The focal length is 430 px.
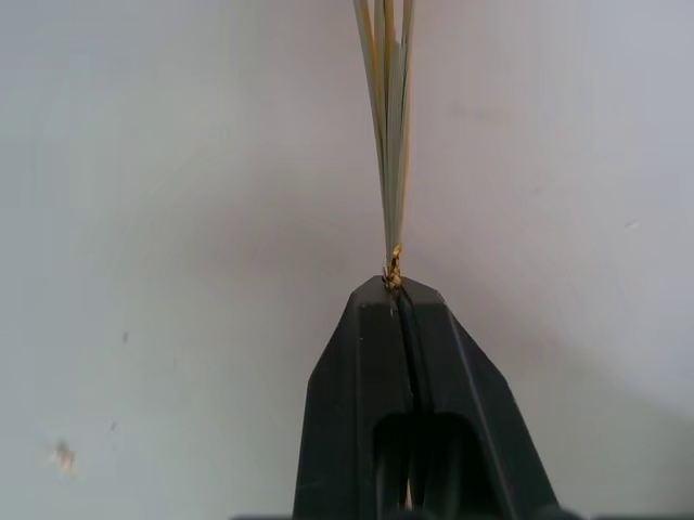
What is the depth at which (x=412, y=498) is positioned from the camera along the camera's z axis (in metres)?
0.07

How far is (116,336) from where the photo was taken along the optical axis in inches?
4.78

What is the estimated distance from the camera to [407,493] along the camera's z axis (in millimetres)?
67

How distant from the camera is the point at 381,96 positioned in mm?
86

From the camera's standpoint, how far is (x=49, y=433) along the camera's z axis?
0.398 feet

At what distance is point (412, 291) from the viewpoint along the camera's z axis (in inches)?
3.27

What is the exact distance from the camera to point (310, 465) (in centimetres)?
5.7

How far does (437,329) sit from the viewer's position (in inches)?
2.82
